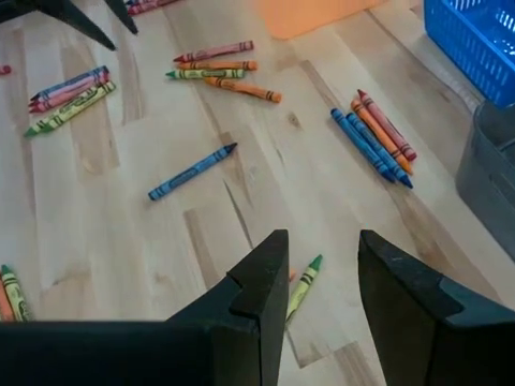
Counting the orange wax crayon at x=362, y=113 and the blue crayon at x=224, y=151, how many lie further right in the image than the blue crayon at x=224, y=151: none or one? One.
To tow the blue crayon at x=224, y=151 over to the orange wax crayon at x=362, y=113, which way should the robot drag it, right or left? Right.
